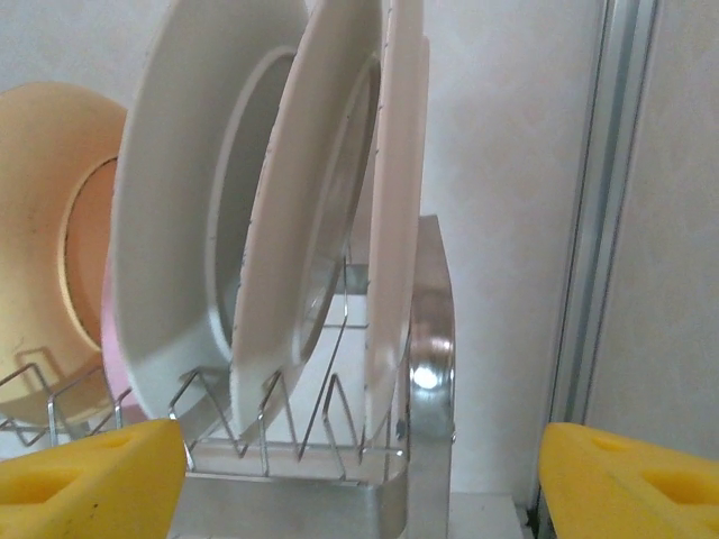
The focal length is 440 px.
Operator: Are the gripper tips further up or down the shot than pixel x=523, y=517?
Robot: up
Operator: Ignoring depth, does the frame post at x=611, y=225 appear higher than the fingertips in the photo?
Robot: yes
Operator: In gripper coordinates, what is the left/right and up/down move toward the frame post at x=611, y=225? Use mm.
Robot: 228 right, 56 down
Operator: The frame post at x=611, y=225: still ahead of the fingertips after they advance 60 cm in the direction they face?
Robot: no
